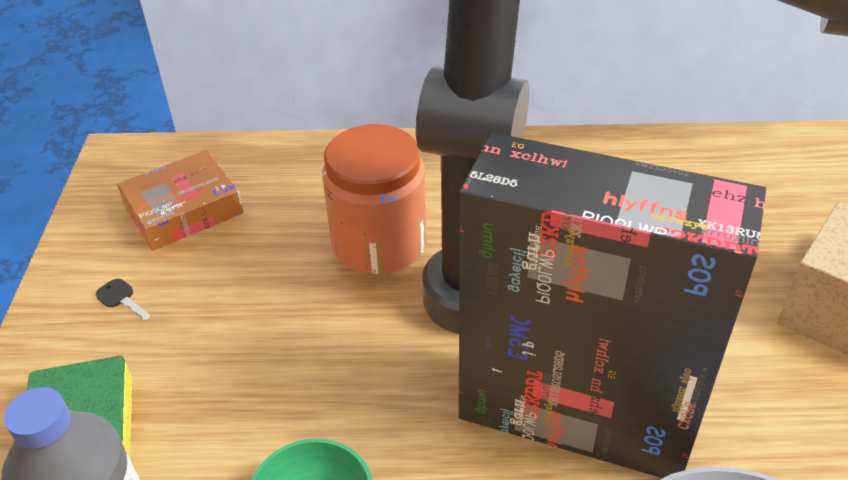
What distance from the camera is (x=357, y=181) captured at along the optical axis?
2.209 feet

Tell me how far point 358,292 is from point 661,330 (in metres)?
0.30

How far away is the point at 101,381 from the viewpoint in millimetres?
634

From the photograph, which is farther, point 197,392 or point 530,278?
point 197,392

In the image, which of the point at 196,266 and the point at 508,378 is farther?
the point at 196,266

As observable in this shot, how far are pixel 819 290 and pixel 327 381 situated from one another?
37.3 centimetres

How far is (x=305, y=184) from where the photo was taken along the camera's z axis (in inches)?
32.75

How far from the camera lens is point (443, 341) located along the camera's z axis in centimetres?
68.9

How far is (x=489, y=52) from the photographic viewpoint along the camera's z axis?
54.8cm

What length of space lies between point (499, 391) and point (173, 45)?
29.62 inches

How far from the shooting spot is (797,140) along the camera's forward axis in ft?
2.83

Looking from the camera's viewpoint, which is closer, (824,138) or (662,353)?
(662,353)

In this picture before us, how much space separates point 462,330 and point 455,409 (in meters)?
0.10

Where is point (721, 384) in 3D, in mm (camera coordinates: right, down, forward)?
(222, 108, 653)

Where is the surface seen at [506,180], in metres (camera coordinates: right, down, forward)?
(0.046, -0.033, 0.491)

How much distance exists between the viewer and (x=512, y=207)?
1.574 feet

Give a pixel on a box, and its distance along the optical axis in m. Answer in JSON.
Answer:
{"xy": [598, 298], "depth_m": 0.503}

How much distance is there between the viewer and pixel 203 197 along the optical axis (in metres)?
0.78
